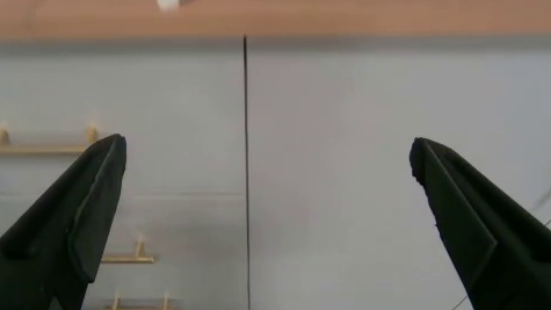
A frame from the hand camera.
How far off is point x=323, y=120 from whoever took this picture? Maybe 0.38 metres.
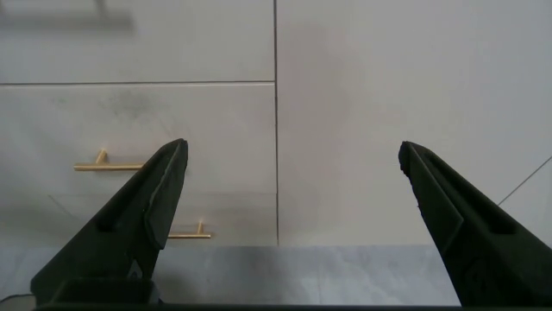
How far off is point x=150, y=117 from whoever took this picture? Maybe 0.34 metres.
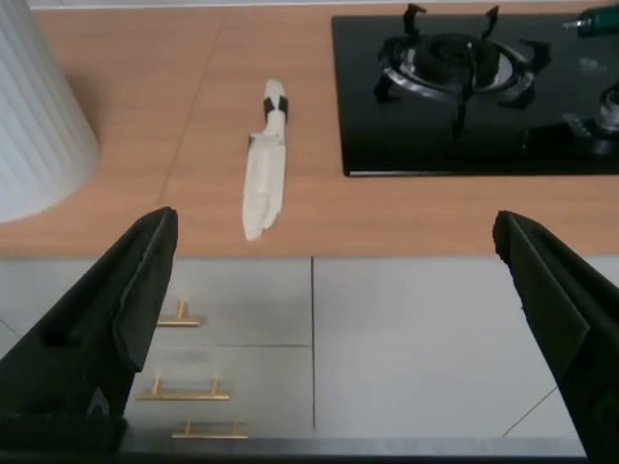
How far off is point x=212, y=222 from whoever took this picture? Maybe 0.41 metres.
